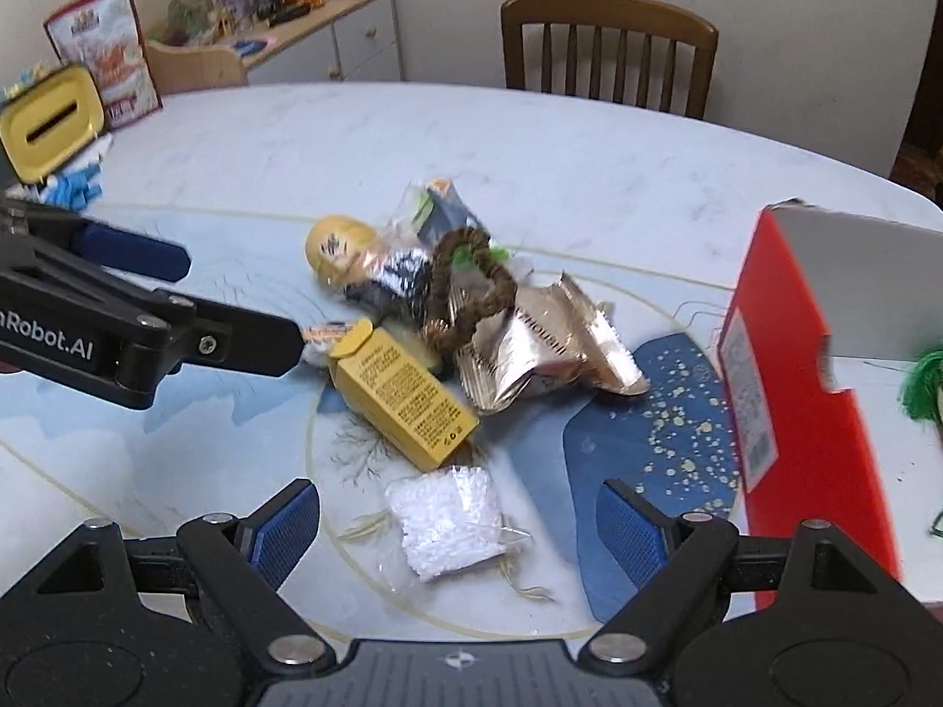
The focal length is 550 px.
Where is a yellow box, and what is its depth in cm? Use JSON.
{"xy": [376, 376], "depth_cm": 26.4}
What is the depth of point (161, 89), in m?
0.757
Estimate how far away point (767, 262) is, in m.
0.240
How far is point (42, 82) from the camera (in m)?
0.523
